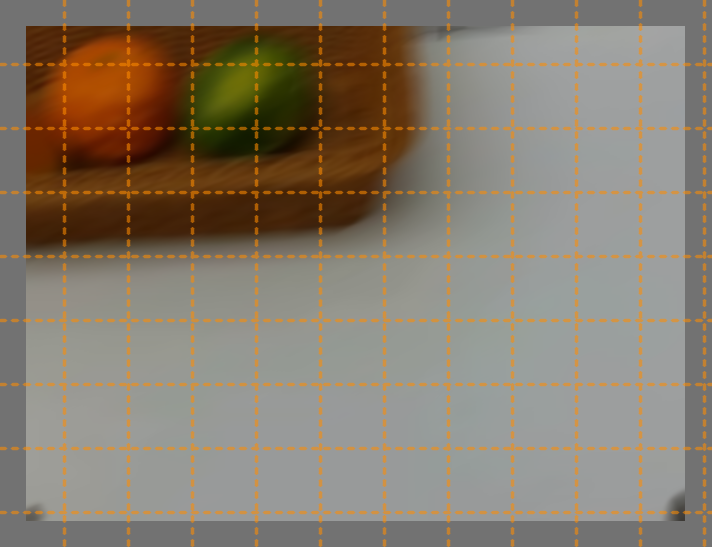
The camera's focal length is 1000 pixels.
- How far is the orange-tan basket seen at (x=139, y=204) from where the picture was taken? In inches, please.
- Approx. 20.0 inches.
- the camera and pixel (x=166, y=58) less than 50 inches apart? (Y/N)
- Y.
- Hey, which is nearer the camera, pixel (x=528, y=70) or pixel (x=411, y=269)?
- Pixel (x=411, y=269).
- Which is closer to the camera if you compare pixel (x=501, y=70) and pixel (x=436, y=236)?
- Pixel (x=436, y=236).
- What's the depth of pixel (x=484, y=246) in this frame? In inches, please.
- Approx. 20.8 inches.
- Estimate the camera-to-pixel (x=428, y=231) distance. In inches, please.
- Approx. 21.3 inches.
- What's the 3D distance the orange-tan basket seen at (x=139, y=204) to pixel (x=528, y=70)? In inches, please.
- Approx. 10.5 inches.
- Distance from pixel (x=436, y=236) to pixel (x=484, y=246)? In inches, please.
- Approx. 1.0 inches.
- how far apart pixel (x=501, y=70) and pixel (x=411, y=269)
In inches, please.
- Approx. 7.1 inches.
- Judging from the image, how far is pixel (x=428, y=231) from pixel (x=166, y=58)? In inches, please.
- Approx. 8.4 inches.
